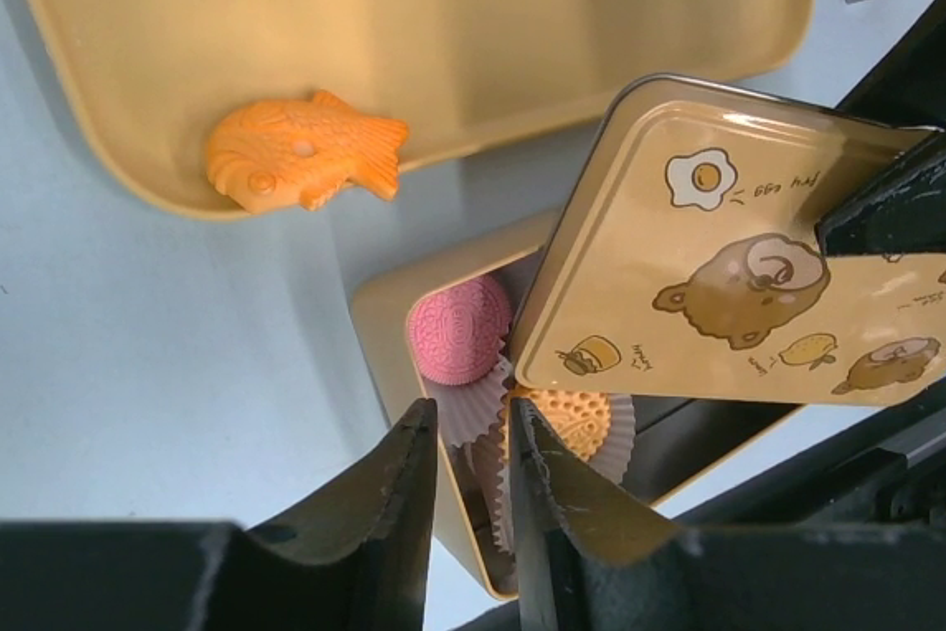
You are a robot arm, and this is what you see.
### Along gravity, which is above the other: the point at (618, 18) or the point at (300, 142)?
the point at (300, 142)

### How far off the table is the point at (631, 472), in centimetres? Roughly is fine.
3 cm

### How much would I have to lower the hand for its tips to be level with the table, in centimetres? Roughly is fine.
9 cm

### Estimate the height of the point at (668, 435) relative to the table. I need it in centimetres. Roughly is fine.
2 cm

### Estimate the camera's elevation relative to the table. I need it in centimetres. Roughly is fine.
22 cm

